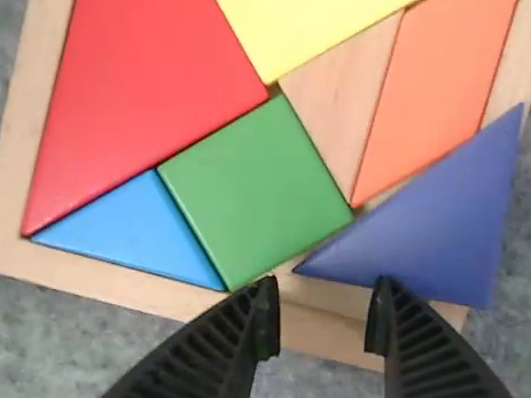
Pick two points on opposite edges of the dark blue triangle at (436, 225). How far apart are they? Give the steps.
Actual span ≈ 3.5 cm
Edges: (407, 184), (490, 300)
Span in pixels = sqrt((490 - 407)^2 + (300 - 184)^2) = 143 px
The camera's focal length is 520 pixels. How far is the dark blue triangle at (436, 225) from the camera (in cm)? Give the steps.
Distance from the camera = focal length * actual span / span in pixels = 520 * 3.5 / 143 = 12.7 cm
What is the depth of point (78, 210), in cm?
12.8
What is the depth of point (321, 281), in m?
0.13
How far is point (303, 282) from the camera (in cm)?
13.4
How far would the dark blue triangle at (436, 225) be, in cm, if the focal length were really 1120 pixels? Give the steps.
Distance from the camera = focal length * actual span / span in pixels = 1120 * 3.5 / 143 = 27.4 cm
